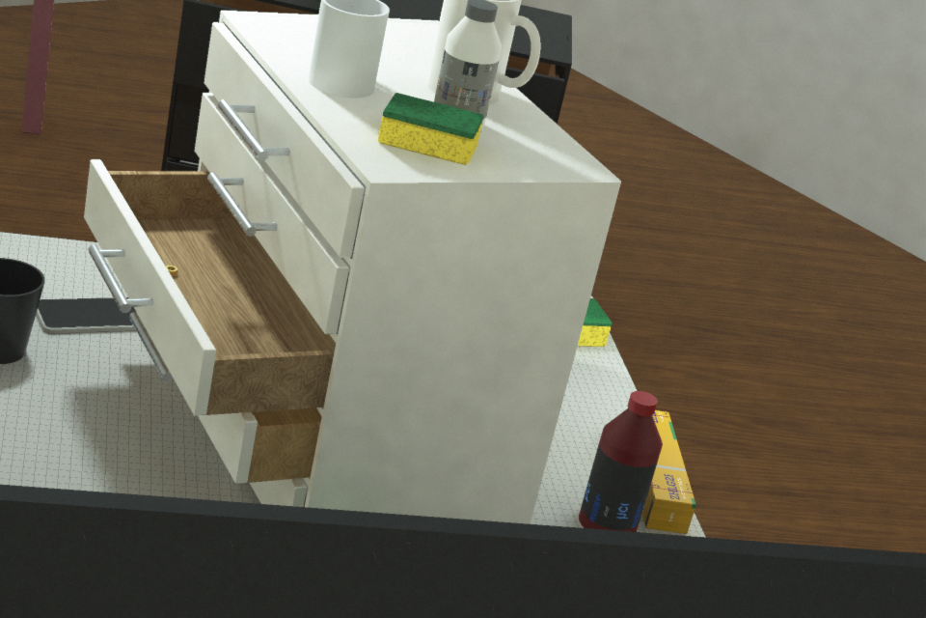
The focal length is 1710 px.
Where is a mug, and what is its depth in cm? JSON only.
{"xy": [348, 46], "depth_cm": 169.2}
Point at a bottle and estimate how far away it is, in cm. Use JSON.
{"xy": [471, 60], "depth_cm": 165.6}
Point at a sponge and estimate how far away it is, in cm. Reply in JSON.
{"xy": [430, 128], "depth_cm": 161.3}
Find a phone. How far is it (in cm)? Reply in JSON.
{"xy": [83, 316], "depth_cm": 205.2}
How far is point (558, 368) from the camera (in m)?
1.750
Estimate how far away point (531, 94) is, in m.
2.893
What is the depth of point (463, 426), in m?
1.735
